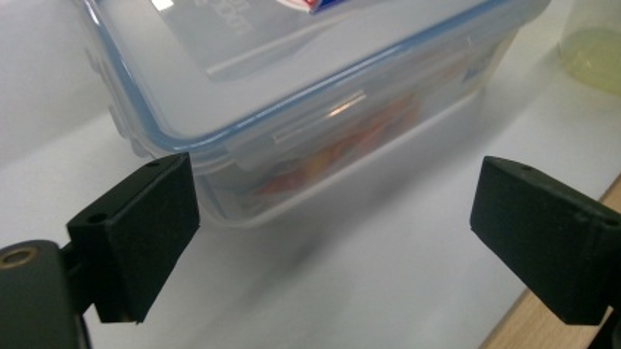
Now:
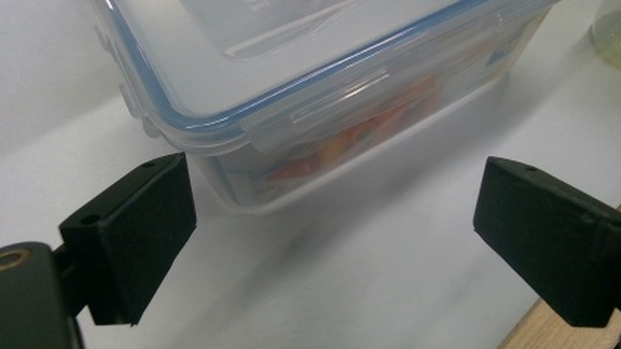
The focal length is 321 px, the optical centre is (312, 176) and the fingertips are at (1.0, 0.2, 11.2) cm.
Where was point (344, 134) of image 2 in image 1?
[326, 150]
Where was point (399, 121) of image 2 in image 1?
[380, 136]
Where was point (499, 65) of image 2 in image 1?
[474, 81]
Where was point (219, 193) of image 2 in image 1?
[206, 208]
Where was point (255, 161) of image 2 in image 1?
[241, 178]
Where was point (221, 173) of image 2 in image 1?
[209, 189]
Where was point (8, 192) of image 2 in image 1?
out of view
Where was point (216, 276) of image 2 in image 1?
[208, 289]
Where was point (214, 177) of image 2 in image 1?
[202, 193]
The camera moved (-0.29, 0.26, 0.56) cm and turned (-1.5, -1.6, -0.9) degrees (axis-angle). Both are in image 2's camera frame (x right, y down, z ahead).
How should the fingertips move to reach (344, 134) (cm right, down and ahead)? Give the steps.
Match in image 1: (326, 150)
Lens distortion: small
Corrected for the turn = (326, 150) rotated by (1.5, 1.6, 0.9) degrees = (336, 142)
Shift in x = 336 - 344 = -8 px, too small to triangulate
Estimated depth ≈ 13.9 cm
Right of the camera = (x - centre x) × depth / focal length = (344 - 312) × 13.9 / 321 = 1.4 cm
Down from the camera = (y - centre y) × depth / focal length = (134 - 176) × 13.9 / 321 = -1.8 cm
From the fingertips = (right, down, depth) - fingertips = (1.4, -1.8, 13.9) - (1.0, 0.2, 11.2) = (0.4, -2.0, 2.7) cm
If I closed now, would that point be between the fingertips? no
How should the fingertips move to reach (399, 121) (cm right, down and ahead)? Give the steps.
Match in image 1: (380, 136)
Lens distortion: small
Corrected for the turn = (380, 136) rotated by (1.5, 1.6, 0.9) degrees = (390, 128)
Shift in x = 390 - 399 = -9 px, too small to triangulate
Estimated depth ≈ 15.8 cm
Right of the camera = (x - centre x) × depth / focal length = (399 - 312) × 15.8 / 321 = 4.3 cm
Down from the camera = (y - centre y) × depth / focal length = (121 - 176) × 15.8 / 321 = -2.7 cm
From the fingertips = (right, down, depth) - fingertips = (4.3, -2.7, 15.8) - (1.0, 0.2, 11.2) = (3.3, -2.9, 4.6) cm
If I closed now, would that point be between the fingertips? no
